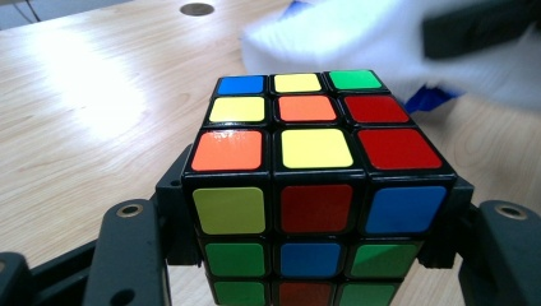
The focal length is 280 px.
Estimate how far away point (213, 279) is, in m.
0.082
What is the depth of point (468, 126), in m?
0.260
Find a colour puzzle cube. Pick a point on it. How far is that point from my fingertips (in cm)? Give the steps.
Where the fingertips would meet: pixel (295, 168), depth ≈ 11.2 cm
Colour puzzle cube: pixel (318, 176), depth ≈ 6.2 cm
Ahead = object depth - fingertip depth = 6.2 - 11.2 = -5.0 cm
Right of the fingertips ≈ 0.0 cm
Down from the fingertips ≈ -0.1 cm
Straight-line distance = √(ahead² + right² + down²) = √((-5.0)² + 0.0² + (-0.1)²) = 5.0 cm
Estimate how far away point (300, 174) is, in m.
0.062
